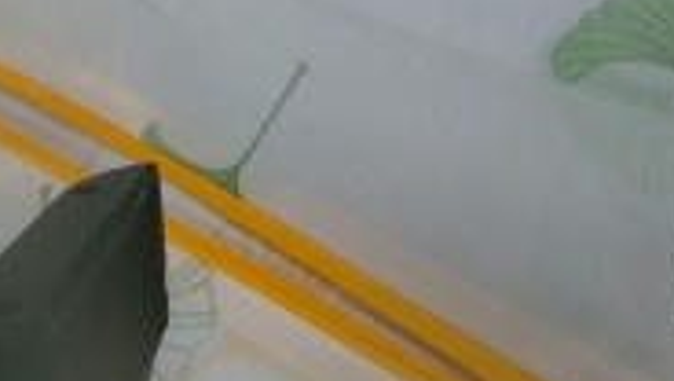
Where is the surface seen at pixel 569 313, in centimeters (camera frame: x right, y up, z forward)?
(4.6, -2.4, 15.5)

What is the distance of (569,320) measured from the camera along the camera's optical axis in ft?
0.507

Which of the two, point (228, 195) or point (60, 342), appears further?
point (228, 195)

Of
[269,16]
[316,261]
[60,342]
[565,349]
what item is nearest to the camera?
[60,342]

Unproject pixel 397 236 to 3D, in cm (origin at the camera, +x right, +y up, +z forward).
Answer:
(1.3, -1.0, 17.2)

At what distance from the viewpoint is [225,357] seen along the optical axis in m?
0.170

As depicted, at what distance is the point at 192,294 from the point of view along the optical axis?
178 millimetres

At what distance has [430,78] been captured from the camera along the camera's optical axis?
18.7 cm

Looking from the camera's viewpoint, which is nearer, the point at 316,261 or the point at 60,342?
the point at 60,342

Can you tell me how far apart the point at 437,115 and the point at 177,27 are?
78mm

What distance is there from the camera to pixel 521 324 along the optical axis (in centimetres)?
15.7

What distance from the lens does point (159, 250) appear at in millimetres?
100

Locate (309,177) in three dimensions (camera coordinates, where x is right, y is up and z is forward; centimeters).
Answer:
(-0.6, 0.3, 18.5)

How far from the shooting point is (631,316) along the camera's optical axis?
152 millimetres

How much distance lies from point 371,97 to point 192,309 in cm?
6.4

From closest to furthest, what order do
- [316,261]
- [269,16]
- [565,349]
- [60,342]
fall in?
1. [60,342]
2. [565,349]
3. [316,261]
4. [269,16]

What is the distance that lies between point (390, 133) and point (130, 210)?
0.329 feet

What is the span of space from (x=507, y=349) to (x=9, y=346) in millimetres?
110

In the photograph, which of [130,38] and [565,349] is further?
[130,38]

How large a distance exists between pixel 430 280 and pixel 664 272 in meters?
0.046

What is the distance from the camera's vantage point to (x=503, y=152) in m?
0.174

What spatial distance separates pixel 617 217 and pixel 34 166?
144 millimetres

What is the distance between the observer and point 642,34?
6.98 inches
